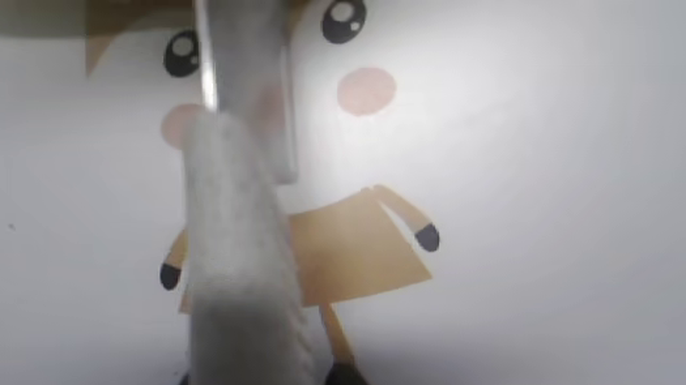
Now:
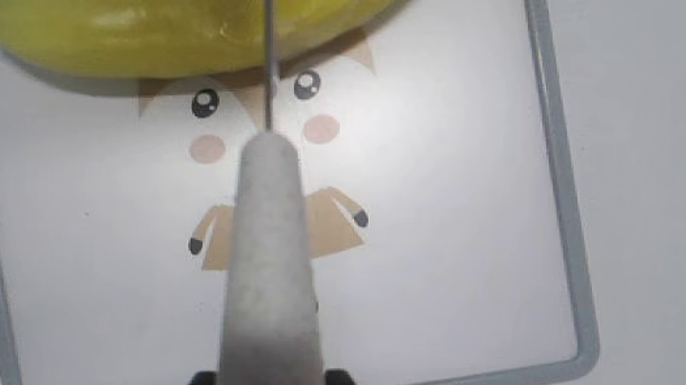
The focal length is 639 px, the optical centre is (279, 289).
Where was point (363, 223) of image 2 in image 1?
[432, 246]
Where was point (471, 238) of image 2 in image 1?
[614, 272]
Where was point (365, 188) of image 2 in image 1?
[435, 188]
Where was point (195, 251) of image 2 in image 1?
[169, 284]
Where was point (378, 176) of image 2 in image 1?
[458, 169]
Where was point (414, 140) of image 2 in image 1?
[522, 107]
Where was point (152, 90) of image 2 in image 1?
[107, 29]
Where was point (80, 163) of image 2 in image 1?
[2, 148]
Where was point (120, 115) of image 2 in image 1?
[59, 74]
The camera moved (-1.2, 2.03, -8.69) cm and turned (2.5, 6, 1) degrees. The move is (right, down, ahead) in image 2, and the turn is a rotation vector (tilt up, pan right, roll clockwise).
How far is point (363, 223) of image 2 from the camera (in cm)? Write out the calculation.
In image 1: (432, 246)
Lens distortion: small
Without the rotation = (432, 246) rotated by (-2.5, -6, -1) degrees = (362, 272)
Parallax in y = 272 - 223 = 49 px
Pixels from centre = 272 - 289 = -17 px
Depth = (focal length * move down - pixels from centre * move ahead) / parallax = (639 * 2.03 - (-17) * (-8.69)) / 49 = (1297.17 - 147.73) / 49 = 1149.44 / 49 = 23.5 cm
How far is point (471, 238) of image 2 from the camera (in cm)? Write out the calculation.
In image 1: (614, 272)
Lens distortion: small
Without the rotation = (614, 272) rotated by (-2.5, -6, -1) degrees = (533, 295)
Parallax in x = 533 - 471 = 62 px
Pixels from centre = 533 - 279 = 254 px
Depth = (focal length * move right - pixels from centre * move ahead) / parallax = (639 * (-1.2) - 254 * (-8.69)) / 62 = (-766.8 - (-2207.26)) / 62 = 1440.46 / 62 = 23.2 cm
